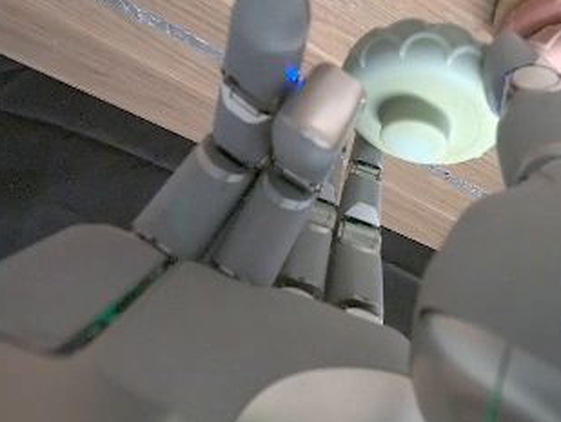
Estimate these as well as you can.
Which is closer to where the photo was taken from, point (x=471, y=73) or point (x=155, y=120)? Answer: Point (x=471, y=73)
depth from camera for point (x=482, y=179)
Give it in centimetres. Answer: 41.6 cm
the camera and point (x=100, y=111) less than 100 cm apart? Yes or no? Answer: Yes
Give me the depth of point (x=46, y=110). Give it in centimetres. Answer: 55.8 cm
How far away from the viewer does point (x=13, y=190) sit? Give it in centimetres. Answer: 53.5 cm
